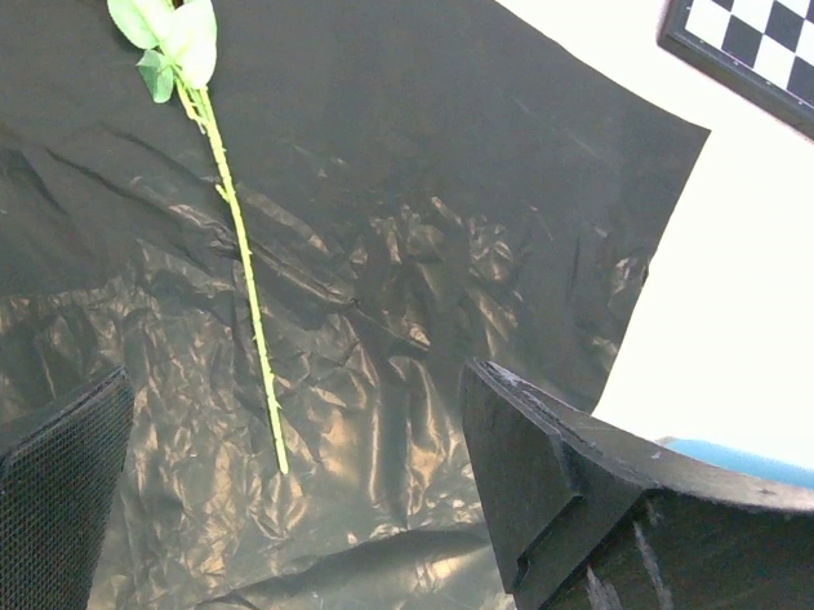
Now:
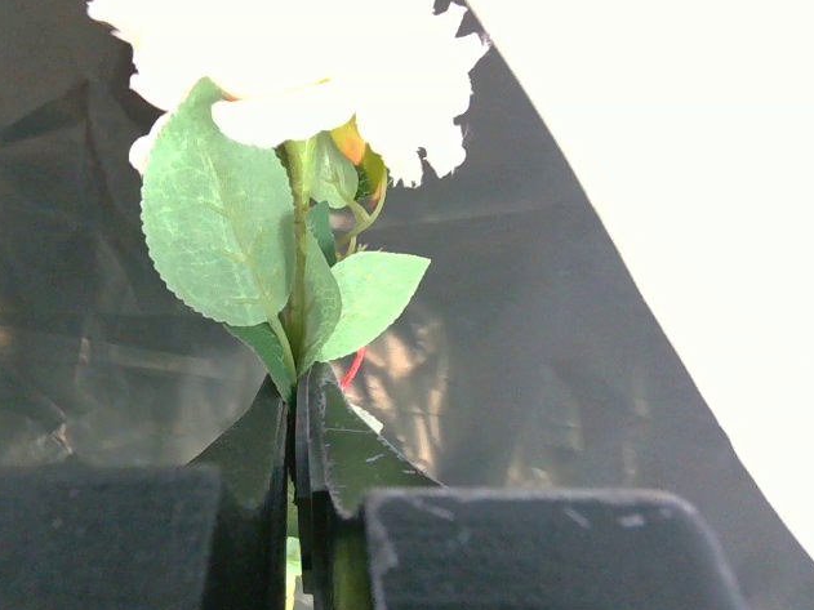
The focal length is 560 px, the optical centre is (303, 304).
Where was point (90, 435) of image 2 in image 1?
[103, 102]
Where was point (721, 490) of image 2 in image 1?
[581, 119]
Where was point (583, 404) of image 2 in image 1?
[432, 63]
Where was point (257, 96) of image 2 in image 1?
out of view
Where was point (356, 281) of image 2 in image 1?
out of view
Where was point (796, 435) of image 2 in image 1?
[637, 75]
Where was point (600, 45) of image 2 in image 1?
out of view
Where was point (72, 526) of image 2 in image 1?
on the gripper
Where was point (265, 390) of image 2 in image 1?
on the gripper
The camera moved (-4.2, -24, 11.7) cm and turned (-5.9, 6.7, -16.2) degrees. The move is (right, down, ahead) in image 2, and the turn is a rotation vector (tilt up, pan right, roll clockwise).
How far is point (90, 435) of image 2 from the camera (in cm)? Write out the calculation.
Same point in image 1: (103, 102)
Lens distortion: small
With the camera's turn undone = (103, 102) rotated by (5.9, -6.7, 16.2) degrees = (95, -40)
Parallax in y = -40 - 435 = -475 px
Pixels from centre = -40 - 304 = -344 px
Depth = (focal length · move down - pixels from centre · move ahead) / parallax = (560 · (-24) - (-344) · 11.7) / (-475) = (-13440 - (-4024.8)) / (-475) = -9415.2 / (-475) = 19.8 cm
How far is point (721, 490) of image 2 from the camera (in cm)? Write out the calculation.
Same point in image 1: (581, 119)
Lens distortion: small
With the camera's turn undone = (581, 119) rotated by (5.9, -6.7, 16.2) degrees = (558, 141)
Parallax in y = 141 - 490 = -349 px
Pixels from centre = 141 - 304 = -163 px
Depth = (focal length · move down - pixels from centre · move ahead) / parallax = (560 · (-24) - (-163) · 11.7) / (-349) = (-13440 - (-1907.1)) / (-349) = -11532.9 / (-349) = 33.0 cm
